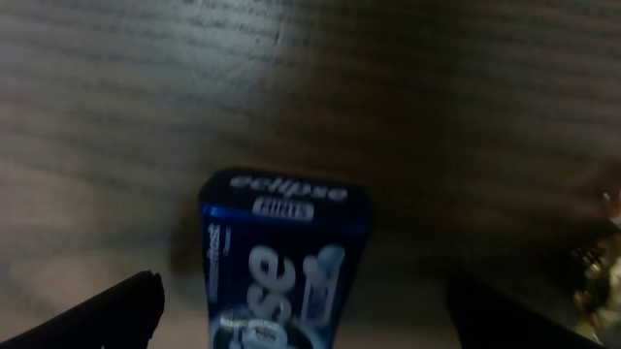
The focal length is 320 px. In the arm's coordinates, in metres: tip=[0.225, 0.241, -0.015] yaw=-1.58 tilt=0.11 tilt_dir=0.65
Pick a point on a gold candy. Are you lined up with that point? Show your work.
Gold candy: pixel (593, 276)
Going straight down, the gripper lands at: (309, 275)
Error right in the image ≈ 0.077 m
Error up in the image ≈ 0.010 m
Image right, in the arm's axes = (cos(yaw), sin(yaw)) = (cos(-1.58), sin(-1.58)) = (-0.009, -1.000)
Image up, in the arm's axes = (-sin(yaw), cos(yaw)) = (1.000, -0.009)
Move = error right · image right + error up · image up = 0.077 · (-0.009, -1.000) + 0.010 · (1.000, -0.009) = (0.009, -0.077) m
Goal = tip + move = (0.225, 0.241) + (0.009, -0.077) = (0.234, 0.164) m
Length of the move = √(0.009² + (-0.077)²) = 0.078 m
Lined up (within 0.02 m)? 0.078 ≥ 0.02, so no
